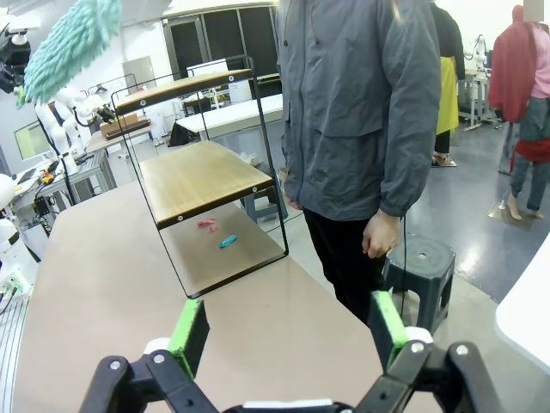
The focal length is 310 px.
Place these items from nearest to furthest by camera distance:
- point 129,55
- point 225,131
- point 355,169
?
1. point 355,169
2. point 225,131
3. point 129,55

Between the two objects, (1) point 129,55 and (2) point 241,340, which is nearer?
(2) point 241,340

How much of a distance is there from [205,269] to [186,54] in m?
6.717

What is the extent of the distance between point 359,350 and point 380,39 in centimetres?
52.7

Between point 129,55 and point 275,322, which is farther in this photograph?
point 129,55

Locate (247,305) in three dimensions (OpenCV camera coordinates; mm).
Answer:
(-45, 149, 491)

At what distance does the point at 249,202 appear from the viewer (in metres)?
2.352

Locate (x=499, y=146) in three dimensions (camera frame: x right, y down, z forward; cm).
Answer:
(250.0, -75.9, 275.7)

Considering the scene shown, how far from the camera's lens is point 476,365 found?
7.6 cm

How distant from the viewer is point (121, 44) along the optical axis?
491.6 centimetres

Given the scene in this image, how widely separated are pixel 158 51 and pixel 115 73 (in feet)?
3.311

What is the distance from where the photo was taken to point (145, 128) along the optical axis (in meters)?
2.250

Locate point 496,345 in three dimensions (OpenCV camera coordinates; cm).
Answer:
(95.6, 56.6, 101.2)

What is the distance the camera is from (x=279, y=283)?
0.525 m

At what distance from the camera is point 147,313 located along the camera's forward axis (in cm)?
50.4

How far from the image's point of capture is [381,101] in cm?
55.5

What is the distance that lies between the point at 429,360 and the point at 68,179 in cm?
247.5

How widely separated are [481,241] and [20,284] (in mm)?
2304

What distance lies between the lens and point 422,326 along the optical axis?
1.115 metres

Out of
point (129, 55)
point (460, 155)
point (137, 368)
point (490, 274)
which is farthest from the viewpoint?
point (129, 55)

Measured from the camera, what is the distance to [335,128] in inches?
23.77

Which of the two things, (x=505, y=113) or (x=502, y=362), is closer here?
(x=502, y=362)

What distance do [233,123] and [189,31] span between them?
215.29 inches
